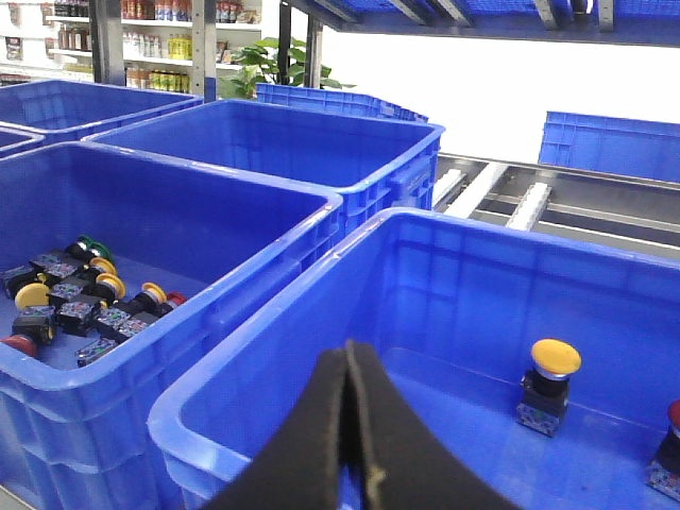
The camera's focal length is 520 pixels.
camera frame is x forward, y right, z up. where is the yellow button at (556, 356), in cm?

(43.2, 18.0, -9.3)

